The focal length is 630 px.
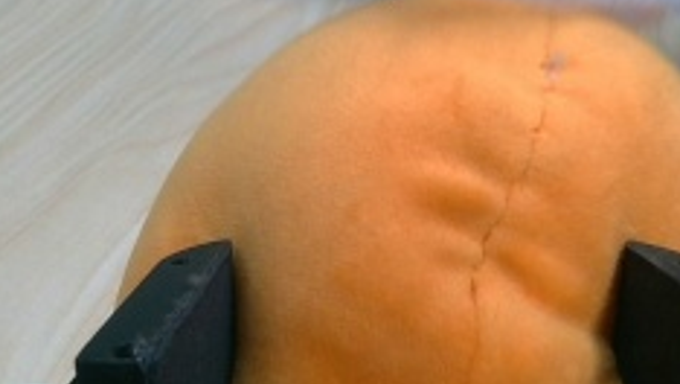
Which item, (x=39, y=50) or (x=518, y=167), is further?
(x=39, y=50)

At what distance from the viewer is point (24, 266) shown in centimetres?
18.5

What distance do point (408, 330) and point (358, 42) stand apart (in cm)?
4.7

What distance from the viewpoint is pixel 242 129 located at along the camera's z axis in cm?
10.5

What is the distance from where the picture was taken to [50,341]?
0.168 meters

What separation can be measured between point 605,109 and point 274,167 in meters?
0.051

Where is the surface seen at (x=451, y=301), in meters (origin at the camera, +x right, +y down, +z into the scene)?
(0.015, 0.015, 0.085)

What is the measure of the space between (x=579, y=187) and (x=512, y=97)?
0.016 m

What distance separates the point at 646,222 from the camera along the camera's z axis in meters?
0.094

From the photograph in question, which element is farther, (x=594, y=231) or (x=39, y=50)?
(x=39, y=50)

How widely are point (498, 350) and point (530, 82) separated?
0.132 ft

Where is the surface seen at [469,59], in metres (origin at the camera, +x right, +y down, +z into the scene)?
(0.020, -0.020, 0.098)

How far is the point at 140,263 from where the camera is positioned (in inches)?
4.56

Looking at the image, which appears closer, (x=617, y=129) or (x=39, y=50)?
(x=617, y=129)

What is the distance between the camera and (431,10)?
0.118 m

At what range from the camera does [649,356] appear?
0.275 ft

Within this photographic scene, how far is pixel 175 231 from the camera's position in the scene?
0.357 ft

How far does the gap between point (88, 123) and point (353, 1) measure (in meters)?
0.137

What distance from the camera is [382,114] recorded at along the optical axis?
0.309 ft

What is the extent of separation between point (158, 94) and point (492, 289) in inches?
7.43

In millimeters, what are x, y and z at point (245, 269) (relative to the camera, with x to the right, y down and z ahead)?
(-14, 12, 96)
